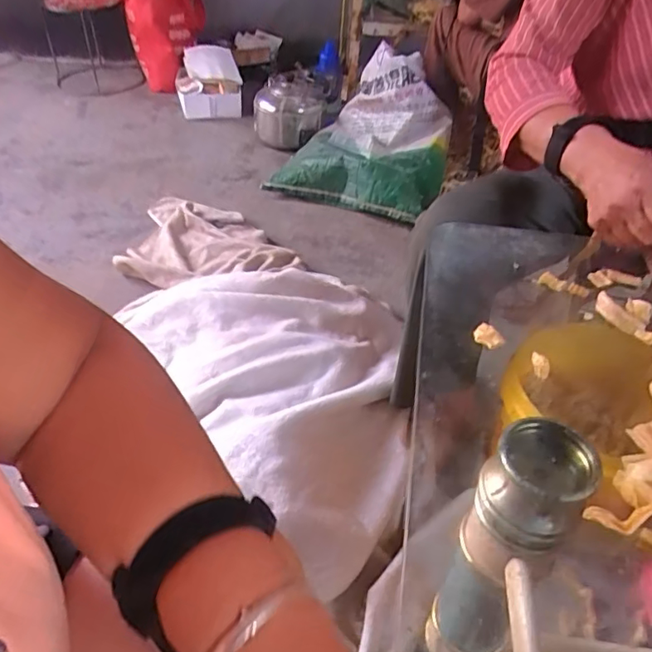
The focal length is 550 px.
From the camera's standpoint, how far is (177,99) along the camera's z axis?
1.80 meters

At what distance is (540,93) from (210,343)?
0.58 metres

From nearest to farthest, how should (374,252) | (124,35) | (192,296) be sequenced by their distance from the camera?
1. (192,296)
2. (374,252)
3. (124,35)

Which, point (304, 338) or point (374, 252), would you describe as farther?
point (374, 252)

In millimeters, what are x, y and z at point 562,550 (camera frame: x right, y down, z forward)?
(346, 328, 798)

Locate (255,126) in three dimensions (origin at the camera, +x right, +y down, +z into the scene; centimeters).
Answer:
(-22.0, -61.8, 169.1)

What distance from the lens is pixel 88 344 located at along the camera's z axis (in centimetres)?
30.9

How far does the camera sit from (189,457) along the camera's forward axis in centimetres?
29.2

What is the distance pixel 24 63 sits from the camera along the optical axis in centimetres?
208.3

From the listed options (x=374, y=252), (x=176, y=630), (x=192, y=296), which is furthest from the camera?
(x=374, y=252)

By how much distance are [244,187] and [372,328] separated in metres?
0.73

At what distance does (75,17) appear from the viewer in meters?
1.95

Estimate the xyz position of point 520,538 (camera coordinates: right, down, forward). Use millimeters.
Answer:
(148, 162, 416)

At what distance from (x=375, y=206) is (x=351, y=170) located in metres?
0.12

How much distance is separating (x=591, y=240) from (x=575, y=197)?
0.13m

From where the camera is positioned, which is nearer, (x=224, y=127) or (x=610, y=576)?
(x=610, y=576)

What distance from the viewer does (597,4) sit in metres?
0.69

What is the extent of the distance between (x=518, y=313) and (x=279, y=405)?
1.992ft

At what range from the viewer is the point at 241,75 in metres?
1.80

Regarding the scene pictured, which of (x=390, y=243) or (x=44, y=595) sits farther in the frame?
(x=390, y=243)

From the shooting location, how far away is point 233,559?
0.24m

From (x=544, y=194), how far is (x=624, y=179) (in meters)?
0.22

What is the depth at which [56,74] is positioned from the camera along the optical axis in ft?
6.51
